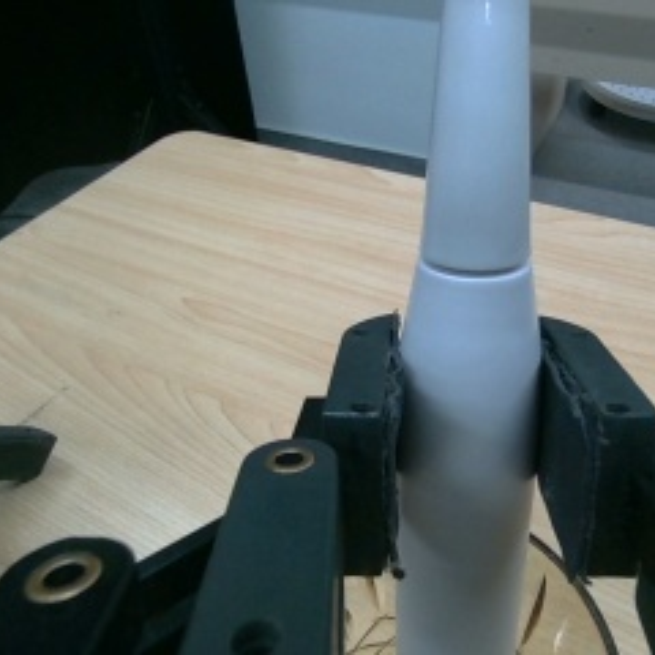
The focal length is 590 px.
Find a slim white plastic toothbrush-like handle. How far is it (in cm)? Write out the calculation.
Position in the image: (468, 347)
Edges: (405, 326), (536, 329)
Size in the image = sqrt((536 - 405)**2 + (329 - 326)**2) = 131 px
Actual size ~ 2.0 cm
Depth = focal length * actual size / size in the image = 590 * 2.0 / 131 = 9.0 cm
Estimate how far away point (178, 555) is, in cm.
6.6
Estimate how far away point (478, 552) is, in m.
0.098
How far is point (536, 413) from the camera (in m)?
0.095
